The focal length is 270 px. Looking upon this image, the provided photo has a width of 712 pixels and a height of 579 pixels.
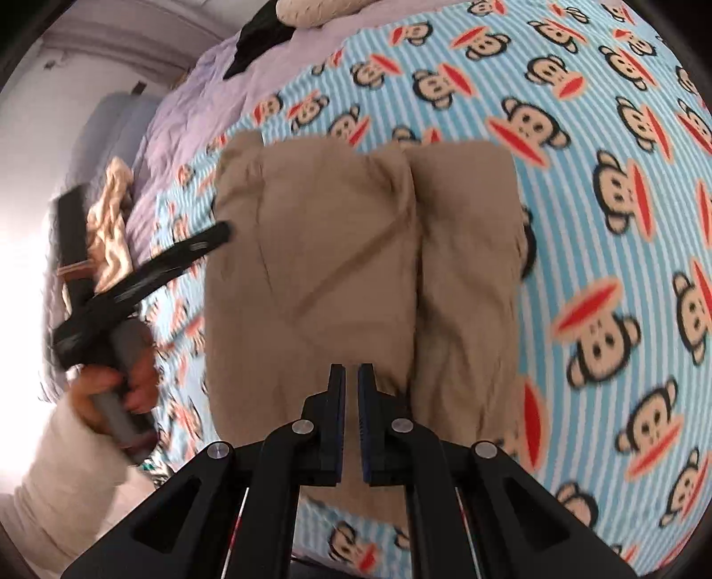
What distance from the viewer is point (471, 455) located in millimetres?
64

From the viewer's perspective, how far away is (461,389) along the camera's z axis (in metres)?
0.133

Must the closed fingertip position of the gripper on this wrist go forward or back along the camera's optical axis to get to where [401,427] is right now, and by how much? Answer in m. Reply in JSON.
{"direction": "back", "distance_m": 0.055}

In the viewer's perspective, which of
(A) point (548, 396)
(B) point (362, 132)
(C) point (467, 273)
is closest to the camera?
(C) point (467, 273)

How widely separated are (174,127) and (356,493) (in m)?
1.220

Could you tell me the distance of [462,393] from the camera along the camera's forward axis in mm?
132

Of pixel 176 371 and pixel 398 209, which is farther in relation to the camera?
pixel 176 371

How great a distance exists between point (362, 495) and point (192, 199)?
0.617m

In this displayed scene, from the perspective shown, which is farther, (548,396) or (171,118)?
(171,118)

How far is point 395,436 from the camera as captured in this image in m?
0.071

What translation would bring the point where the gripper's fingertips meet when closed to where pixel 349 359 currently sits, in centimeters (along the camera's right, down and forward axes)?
(-0.1, -0.3, 3.8)

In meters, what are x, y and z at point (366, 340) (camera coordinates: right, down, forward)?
(0.010, 0.022, 0.162)

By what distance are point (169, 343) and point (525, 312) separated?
0.620m

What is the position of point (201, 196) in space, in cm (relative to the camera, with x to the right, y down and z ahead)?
(-31.0, -22.7, 48.6)

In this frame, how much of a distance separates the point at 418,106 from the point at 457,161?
171mm

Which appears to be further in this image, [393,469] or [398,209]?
[398,209]

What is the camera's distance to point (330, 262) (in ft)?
0.581

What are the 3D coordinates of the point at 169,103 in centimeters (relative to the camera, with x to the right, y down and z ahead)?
(-87.2, -97.9, 83.8)

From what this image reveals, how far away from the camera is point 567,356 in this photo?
0.517ft

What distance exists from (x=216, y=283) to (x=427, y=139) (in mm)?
265

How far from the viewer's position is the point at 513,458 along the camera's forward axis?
167 mm

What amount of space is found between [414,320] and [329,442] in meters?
0.104

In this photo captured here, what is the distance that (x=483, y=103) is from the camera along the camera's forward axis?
0.672 ft

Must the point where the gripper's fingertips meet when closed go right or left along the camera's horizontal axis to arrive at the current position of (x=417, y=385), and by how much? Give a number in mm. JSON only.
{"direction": "right", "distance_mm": 40}

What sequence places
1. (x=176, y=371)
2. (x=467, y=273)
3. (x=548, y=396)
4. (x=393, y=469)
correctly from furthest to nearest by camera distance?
(x=176, y=371) → (x=548, y=396) → (x=467, y=273) → (x=393, y=469)

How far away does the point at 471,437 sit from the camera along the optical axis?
0.422 ft

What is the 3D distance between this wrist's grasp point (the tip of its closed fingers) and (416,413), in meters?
0.054
